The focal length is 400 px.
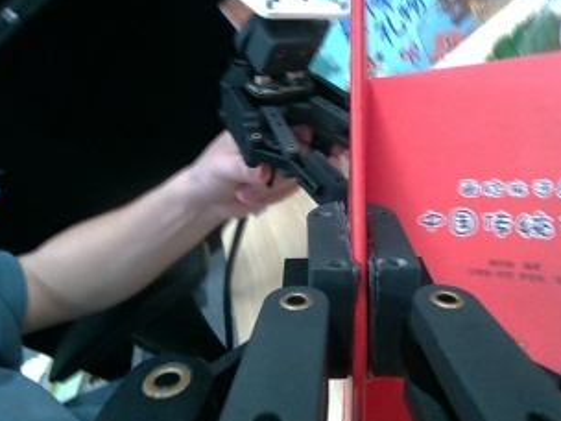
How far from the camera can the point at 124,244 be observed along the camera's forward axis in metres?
0.431

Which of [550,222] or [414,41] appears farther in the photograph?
[414,41]

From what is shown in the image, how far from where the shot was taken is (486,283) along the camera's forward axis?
0.577ft

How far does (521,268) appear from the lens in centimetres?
17.1

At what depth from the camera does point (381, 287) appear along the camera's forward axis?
7.8 centimetres

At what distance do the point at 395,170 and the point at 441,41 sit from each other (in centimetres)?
33.3

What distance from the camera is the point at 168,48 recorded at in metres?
0.932

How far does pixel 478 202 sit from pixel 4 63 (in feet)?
3.274

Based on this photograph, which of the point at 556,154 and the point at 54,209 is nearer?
the point at 556,154

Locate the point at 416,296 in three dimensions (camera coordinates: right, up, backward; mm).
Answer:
(25, -16, -71)

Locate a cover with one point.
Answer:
(534,231)

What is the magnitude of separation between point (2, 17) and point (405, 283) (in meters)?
0.974

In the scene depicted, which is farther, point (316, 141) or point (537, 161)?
point (316, 141)

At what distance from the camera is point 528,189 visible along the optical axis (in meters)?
0.175

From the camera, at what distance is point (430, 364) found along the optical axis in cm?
6.2

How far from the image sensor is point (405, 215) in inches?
7.64

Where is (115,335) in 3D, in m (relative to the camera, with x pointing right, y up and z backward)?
(-0.193, -0.147, -0.489)

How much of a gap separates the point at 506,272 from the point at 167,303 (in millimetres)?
398
